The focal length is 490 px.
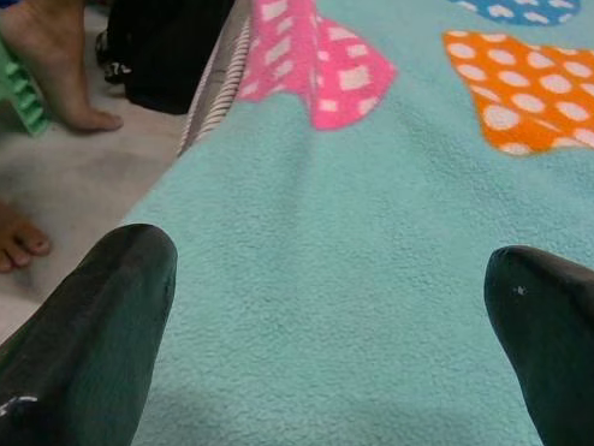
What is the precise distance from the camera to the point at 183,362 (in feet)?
0.510

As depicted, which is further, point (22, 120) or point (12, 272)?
point (22, 120)

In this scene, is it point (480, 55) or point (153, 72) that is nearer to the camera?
point (480, 55)

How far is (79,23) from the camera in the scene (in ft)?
2.564

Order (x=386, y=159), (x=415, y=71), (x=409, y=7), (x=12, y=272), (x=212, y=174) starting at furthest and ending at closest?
(x=12, y=272), (x=409, y=7), (x=415, y=71), (x=386, y=159), (x=212, y=174)

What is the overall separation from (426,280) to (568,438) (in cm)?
11.3

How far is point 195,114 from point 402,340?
0.703 ft

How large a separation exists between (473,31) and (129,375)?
357 mm

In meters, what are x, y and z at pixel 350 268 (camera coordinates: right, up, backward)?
(0.020, -0.017, -0.186)

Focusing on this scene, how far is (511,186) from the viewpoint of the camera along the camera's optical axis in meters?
0.232

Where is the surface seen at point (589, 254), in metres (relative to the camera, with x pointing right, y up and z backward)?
(0.124, -0.013, -0.206)

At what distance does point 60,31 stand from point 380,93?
0.670 meters

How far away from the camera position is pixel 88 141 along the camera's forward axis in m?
0.873

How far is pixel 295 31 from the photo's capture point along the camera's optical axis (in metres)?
0.281

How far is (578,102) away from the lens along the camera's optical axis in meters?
0.302

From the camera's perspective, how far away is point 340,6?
1.168 feet

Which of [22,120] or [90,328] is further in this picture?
[22,120]

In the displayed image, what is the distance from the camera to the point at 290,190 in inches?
8.21

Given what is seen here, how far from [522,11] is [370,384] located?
35.9 centimetres

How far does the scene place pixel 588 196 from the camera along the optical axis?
0.766ft

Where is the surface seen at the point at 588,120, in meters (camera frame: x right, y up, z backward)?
(0.172, 0.060, -0.289)

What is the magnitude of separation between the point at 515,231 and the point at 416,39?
0.581 ft

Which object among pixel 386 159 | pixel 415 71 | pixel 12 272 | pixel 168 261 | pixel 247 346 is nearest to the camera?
pixel 168 261
